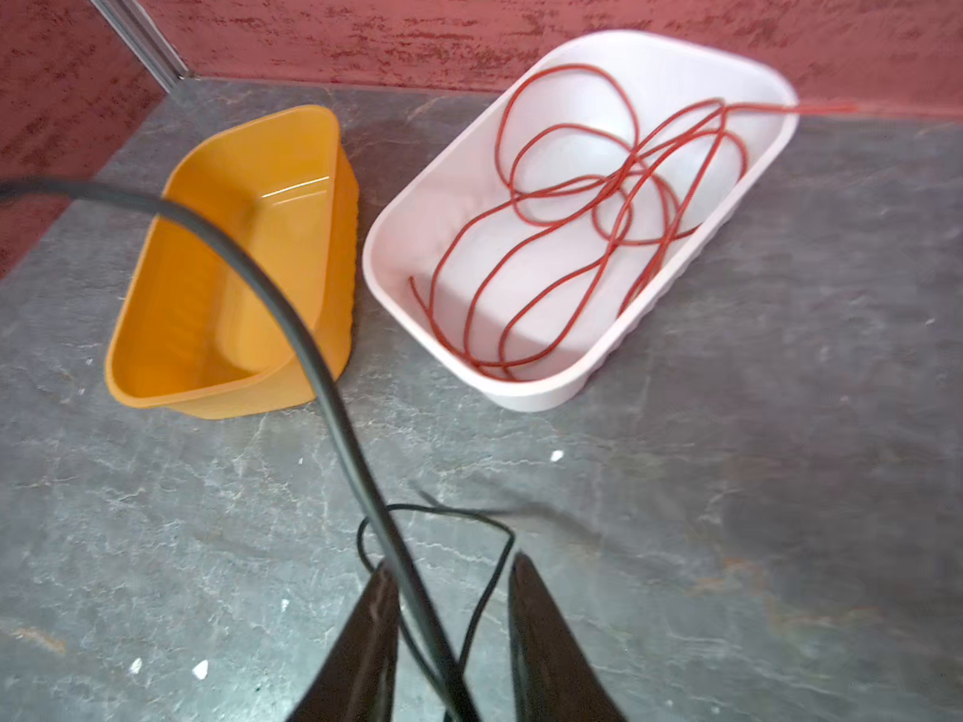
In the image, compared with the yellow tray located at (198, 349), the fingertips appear lower.
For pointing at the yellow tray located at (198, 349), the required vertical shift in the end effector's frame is down.
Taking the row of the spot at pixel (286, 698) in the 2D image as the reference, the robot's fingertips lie above it.
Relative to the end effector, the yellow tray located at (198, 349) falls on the left.
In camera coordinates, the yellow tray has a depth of 339 mm.
